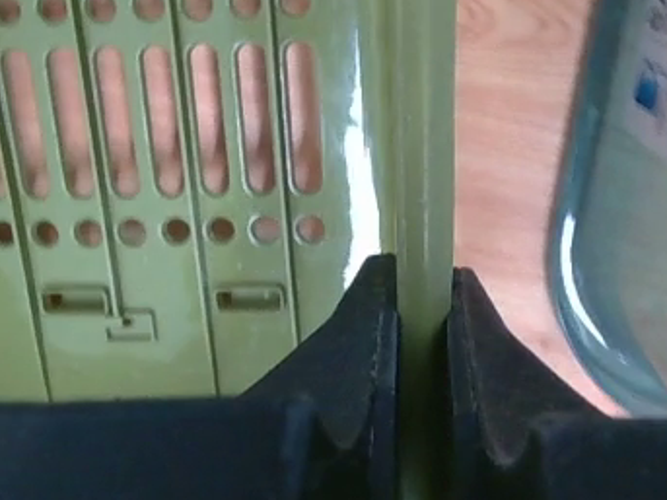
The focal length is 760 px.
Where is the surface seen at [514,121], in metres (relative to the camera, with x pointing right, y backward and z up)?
(0.069, -0.280, 0.049)

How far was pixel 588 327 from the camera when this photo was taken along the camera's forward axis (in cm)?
30.8

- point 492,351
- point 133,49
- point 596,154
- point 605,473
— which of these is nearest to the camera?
point 605,473

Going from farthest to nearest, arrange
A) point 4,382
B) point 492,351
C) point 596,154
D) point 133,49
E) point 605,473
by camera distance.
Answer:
point 596,154
point 4,382
point 133,49
point 492,351
point 605,473

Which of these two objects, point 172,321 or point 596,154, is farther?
point 596,154

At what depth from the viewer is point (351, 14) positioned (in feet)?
0.699

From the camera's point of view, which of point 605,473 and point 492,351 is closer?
point 605,473

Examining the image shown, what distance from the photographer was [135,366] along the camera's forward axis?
24.8 centimetres

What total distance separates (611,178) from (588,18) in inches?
2.46

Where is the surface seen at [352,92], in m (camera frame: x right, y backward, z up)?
(0.006, -0.218, 0.046)

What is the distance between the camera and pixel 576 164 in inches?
11.18

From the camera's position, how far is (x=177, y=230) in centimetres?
23.6

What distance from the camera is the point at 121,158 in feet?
0.768

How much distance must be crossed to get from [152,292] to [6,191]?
0.053 metres

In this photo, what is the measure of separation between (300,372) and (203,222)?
0.148m

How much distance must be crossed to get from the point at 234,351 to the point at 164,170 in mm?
59

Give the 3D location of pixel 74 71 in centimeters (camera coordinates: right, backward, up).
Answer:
(-7.5, -22.9, 5.3)

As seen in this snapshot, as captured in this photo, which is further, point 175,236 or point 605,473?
point 175,236

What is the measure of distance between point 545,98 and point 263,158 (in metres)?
0.115

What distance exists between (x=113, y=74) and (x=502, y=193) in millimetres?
147

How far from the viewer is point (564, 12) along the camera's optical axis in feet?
0.864

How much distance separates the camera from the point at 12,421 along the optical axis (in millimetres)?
37

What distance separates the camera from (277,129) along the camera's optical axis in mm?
223
